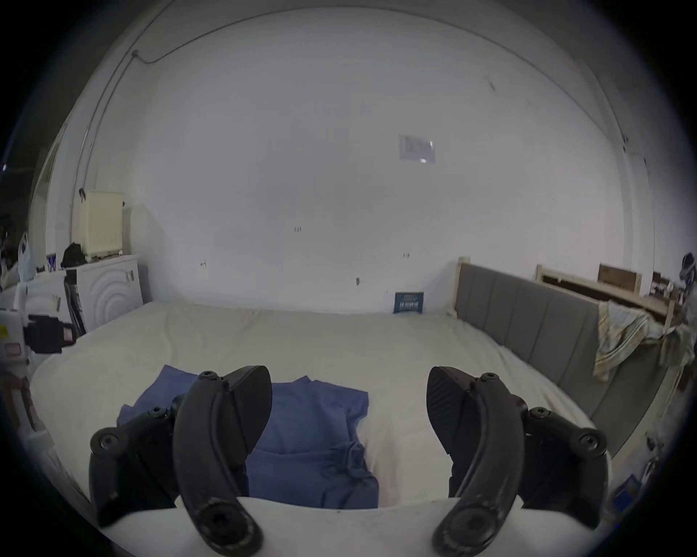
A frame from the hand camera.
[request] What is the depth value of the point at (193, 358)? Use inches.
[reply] 21.9 in
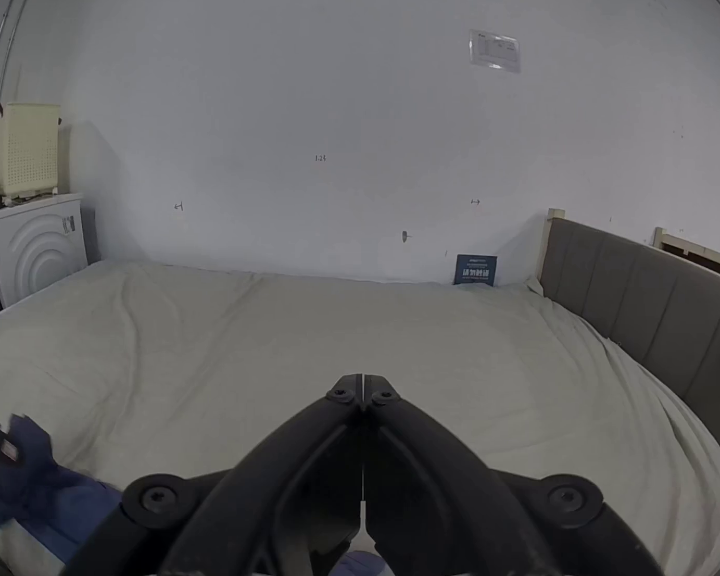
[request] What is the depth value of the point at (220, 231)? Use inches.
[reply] 45.1 in
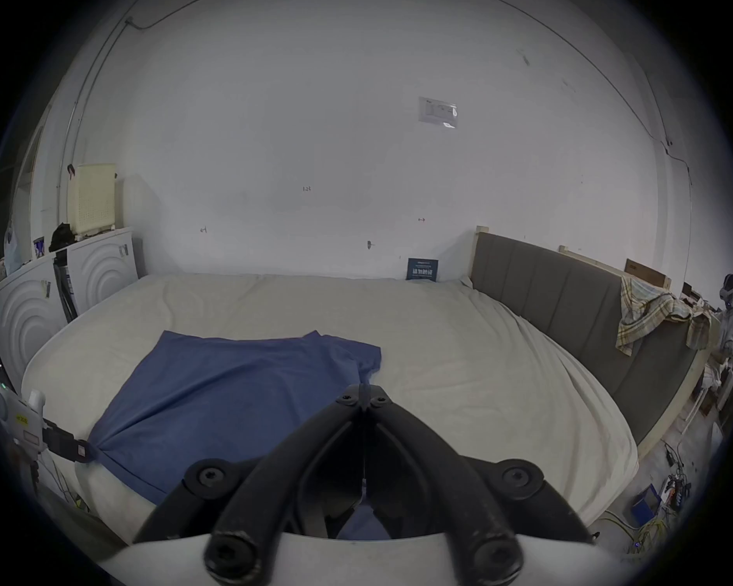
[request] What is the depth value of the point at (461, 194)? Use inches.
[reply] 43.1 in
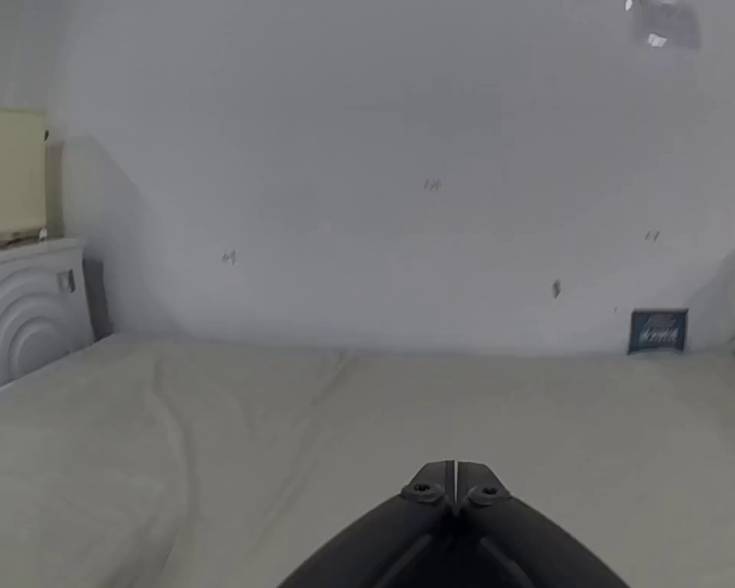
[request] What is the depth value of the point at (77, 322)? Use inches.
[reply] 54.0 in
